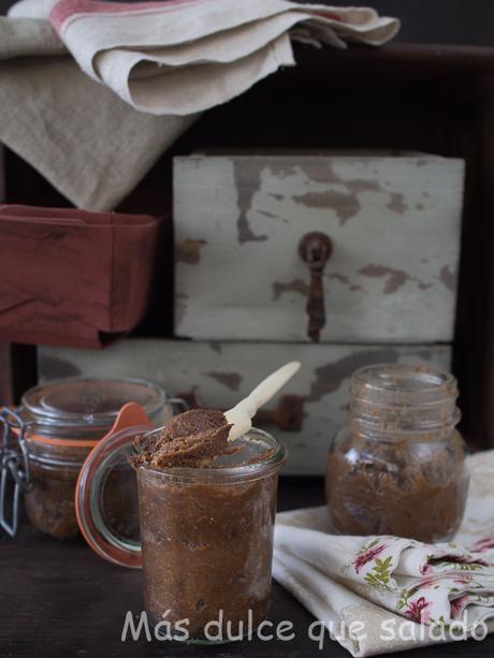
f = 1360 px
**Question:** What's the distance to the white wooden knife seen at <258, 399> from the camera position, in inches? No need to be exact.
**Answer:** 29 inches.

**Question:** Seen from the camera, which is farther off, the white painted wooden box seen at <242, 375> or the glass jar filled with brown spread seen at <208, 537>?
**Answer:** The white painted wooden box.

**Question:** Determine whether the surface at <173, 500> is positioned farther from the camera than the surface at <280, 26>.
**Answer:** No.

